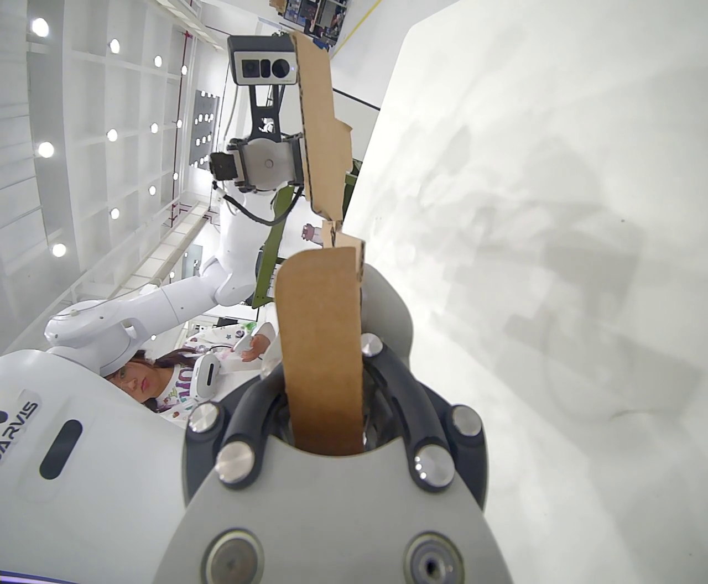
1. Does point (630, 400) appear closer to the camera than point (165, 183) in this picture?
yes
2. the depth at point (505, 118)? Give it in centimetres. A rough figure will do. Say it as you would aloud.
twenty-six centimetres
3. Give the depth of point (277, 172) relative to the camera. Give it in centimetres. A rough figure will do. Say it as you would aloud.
twenty-seven centimetres
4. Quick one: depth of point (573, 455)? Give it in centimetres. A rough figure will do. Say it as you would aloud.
sixteen centimetres
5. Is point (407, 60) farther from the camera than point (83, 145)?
no
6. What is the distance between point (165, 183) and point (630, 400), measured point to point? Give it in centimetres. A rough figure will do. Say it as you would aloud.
seven hundred ten centimetres
